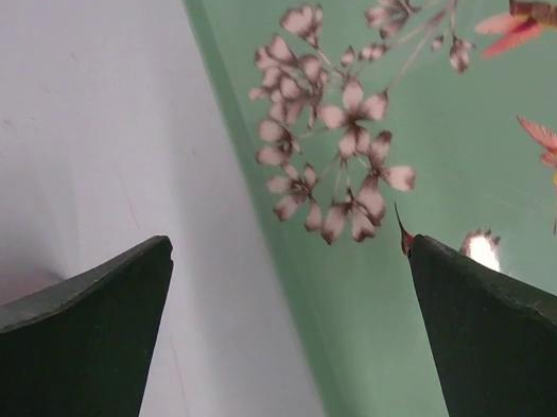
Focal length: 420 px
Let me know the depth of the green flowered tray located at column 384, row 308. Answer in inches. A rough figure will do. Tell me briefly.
Around 11 inches.
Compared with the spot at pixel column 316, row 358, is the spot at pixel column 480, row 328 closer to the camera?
Yes.
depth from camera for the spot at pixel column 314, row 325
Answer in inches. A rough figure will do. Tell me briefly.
Close to 11 inches.
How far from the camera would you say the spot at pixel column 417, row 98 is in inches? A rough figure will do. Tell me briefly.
Close to 11 inches.
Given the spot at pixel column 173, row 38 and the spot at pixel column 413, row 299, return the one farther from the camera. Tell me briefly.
That would be the spot at pixel column 173, row 38.
